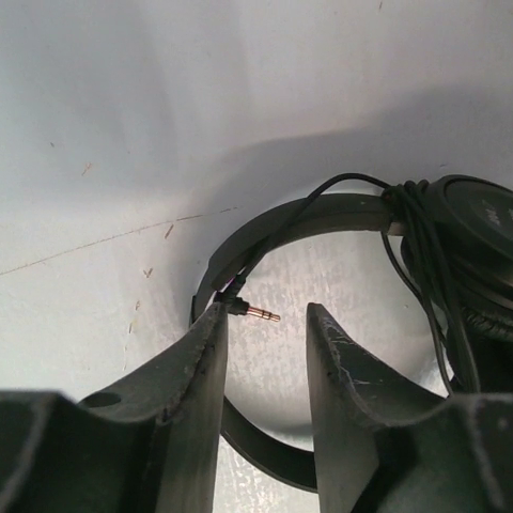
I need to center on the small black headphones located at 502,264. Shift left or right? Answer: right
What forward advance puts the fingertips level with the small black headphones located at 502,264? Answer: about 14 mm
